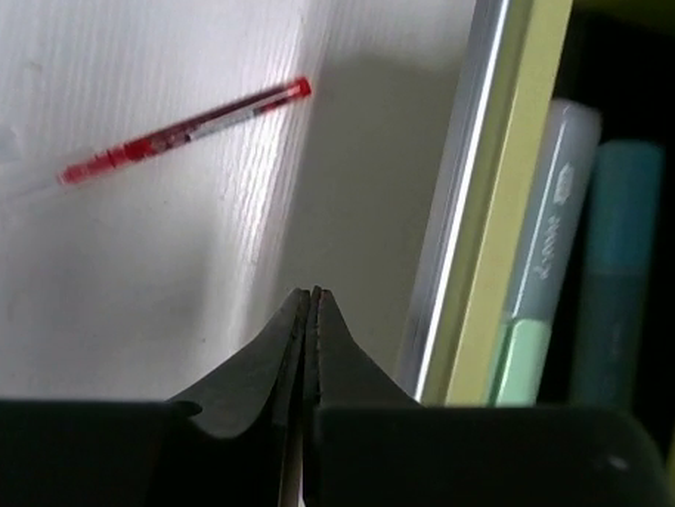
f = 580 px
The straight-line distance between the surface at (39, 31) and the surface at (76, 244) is 9 cm.
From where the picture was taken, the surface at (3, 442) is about 3 cm away.
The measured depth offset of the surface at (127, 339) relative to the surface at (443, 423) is 23 cm.
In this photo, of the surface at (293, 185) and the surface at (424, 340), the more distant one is the surface at (293, 185).
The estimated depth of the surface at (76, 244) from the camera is 25 cm.
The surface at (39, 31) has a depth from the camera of 24 cm.
